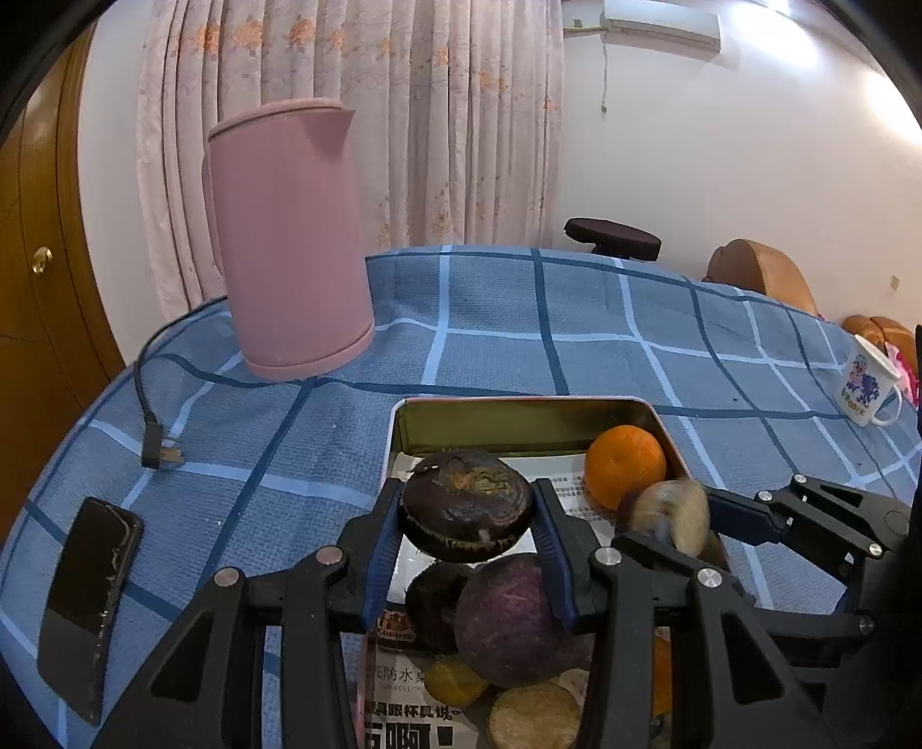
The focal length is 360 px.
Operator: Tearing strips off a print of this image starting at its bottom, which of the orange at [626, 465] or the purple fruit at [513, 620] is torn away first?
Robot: The purple fruit
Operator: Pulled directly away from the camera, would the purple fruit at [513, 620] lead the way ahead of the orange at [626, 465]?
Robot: No
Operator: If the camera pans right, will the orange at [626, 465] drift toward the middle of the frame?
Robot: Yes
